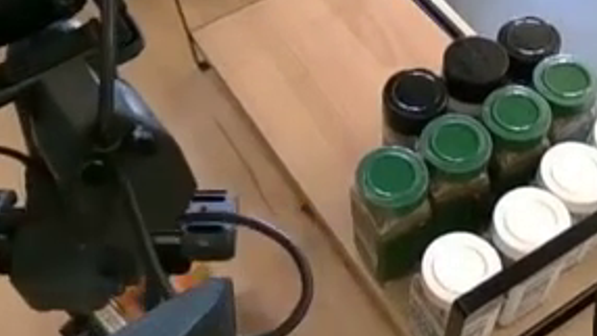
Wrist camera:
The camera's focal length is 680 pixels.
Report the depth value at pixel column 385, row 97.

0.447 m

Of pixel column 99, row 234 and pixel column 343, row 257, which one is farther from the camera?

pixel column 343, row 257

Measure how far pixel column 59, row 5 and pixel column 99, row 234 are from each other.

0.113 m

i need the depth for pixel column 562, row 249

0.337 m

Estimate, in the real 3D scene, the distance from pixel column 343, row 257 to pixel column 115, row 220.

0.252 m

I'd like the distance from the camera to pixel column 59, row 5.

0.338 m

